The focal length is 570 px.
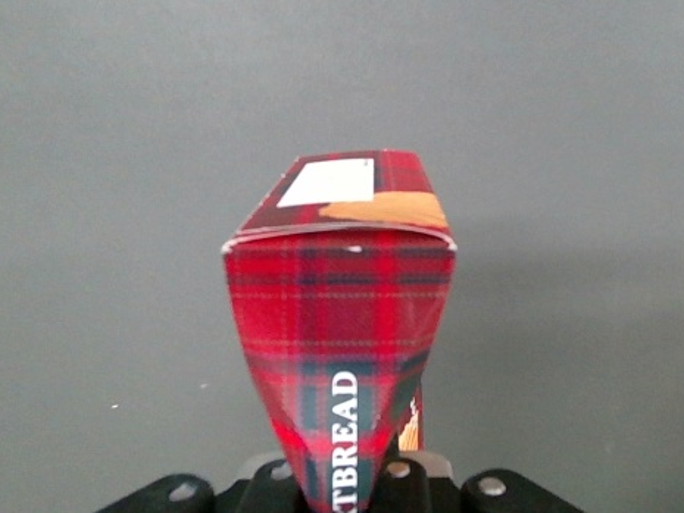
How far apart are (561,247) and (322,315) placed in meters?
0.447

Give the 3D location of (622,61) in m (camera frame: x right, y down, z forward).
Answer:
(0.238, -0.166, 0.459)

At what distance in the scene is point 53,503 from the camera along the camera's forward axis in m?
0.573

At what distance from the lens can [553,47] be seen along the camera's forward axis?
0.458 metres

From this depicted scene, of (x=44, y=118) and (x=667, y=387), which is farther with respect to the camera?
(x=667, y=387)

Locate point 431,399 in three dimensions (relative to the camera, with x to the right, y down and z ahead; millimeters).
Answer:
(86, 135, 539)

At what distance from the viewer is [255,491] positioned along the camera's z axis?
0.113 m

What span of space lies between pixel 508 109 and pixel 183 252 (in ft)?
1.003

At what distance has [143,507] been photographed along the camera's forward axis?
110 mm

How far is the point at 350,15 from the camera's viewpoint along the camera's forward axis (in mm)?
455

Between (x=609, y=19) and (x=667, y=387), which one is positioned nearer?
(x=609, y=19)

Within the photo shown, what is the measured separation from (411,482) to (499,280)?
419 millimetres

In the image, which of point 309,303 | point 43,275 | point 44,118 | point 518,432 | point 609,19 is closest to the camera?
point 309,303

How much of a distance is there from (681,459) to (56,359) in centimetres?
61.0

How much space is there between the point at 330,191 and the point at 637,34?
17.64 inches

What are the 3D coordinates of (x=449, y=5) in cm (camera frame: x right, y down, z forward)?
(8.7, -20.5, 45.1)

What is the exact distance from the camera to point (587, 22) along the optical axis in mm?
452

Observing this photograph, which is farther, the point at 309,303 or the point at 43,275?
the point at 43,275

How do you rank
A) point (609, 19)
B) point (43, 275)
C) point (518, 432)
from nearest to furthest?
point (609, 19) → point (43, 275) → point (518, 432)

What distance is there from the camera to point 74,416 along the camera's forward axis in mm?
550

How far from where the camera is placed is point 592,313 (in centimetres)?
51.6

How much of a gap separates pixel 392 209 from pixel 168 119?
414 millimetres

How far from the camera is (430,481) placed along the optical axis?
120 mm
